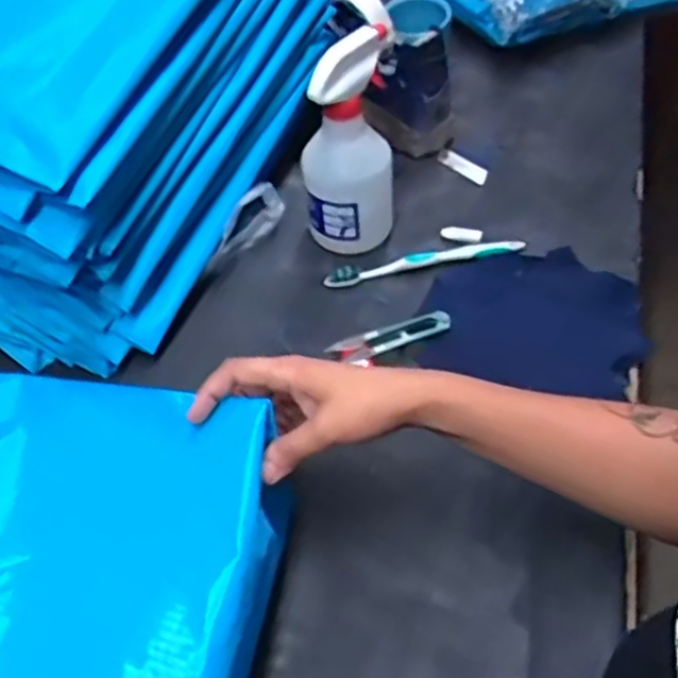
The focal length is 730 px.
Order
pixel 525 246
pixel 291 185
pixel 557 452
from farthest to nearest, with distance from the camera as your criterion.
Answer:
pixel 291 185, pixel 525 246, pixel 557 452

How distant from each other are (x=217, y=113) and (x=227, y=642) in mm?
448

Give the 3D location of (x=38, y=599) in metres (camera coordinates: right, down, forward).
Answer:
(-0.179, 0.155, 0.436)

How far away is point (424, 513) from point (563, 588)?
0.100 metres

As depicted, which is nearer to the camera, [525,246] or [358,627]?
[358,627]

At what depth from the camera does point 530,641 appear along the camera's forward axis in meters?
0.464

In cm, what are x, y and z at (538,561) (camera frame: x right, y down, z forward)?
(12.9, 14.4, 48.7)

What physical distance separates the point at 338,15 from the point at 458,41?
170mm

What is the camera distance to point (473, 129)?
0.773 metres

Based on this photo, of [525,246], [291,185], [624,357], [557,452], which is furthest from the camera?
[291,185]

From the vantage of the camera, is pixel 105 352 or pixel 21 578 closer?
pixel 21 578

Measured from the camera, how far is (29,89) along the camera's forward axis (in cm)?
50.4

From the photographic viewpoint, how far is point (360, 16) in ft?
2.377

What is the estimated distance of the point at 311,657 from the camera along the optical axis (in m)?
0.464

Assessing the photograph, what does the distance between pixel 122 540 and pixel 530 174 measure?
0.518 m

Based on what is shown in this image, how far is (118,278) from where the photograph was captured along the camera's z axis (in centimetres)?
57.2

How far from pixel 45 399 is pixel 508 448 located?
31.7 centimetres

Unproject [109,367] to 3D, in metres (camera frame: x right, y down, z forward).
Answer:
(-0.190, 0.023, 0.601)

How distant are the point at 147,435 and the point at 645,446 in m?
0.304

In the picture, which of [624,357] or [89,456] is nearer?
[89,456]

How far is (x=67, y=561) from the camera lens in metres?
0.447

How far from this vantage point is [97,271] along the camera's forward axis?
546 millimetres

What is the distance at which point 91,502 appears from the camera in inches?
18.34
